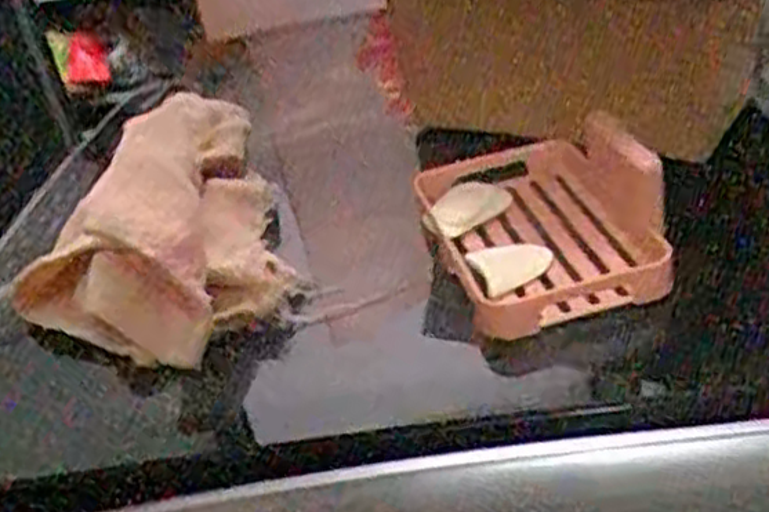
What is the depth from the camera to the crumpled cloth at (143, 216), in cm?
44.7
